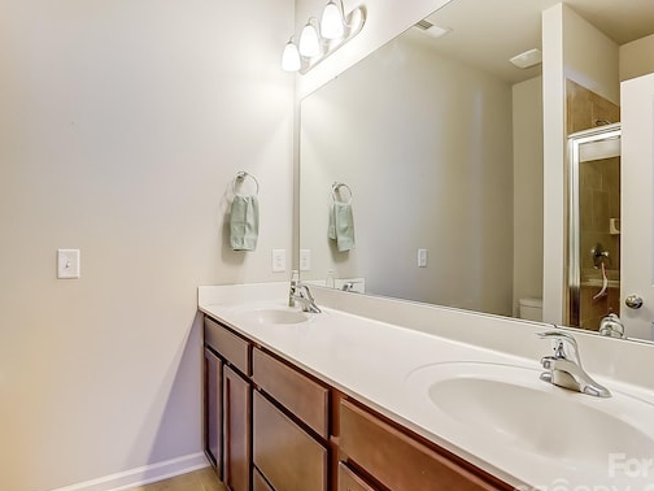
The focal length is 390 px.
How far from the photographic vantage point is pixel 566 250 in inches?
42.7

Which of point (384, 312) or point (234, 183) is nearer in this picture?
point (384, 312)

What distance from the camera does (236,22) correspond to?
215cm

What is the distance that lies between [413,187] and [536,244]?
57cm

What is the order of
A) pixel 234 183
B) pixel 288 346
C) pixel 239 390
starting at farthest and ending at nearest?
pixel 234 183
pixel 239 390
pixel 288 346

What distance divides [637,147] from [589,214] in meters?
0.19

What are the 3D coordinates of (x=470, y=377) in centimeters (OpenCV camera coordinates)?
(36, 33, 98)

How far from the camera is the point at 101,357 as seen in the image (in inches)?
71.5

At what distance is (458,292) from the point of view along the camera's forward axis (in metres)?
1.36

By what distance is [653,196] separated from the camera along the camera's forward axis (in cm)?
92

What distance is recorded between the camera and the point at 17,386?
5.40ft

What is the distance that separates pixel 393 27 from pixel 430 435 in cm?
158

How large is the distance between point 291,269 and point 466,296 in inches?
48.6

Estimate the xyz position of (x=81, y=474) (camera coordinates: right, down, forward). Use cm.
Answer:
(-111, 104, 176)

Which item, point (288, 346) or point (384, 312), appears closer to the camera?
point (288, 346)

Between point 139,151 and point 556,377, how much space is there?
1.90 meters

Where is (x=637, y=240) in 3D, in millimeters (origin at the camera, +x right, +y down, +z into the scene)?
(743, -10, 939)

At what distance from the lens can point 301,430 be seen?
108 centimetres

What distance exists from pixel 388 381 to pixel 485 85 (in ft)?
3.39

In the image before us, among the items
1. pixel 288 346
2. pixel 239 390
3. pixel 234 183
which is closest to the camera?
pixel 288 346

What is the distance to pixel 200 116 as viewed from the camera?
2047mm

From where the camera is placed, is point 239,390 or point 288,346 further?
point 239,390

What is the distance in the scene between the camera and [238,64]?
2155 mm
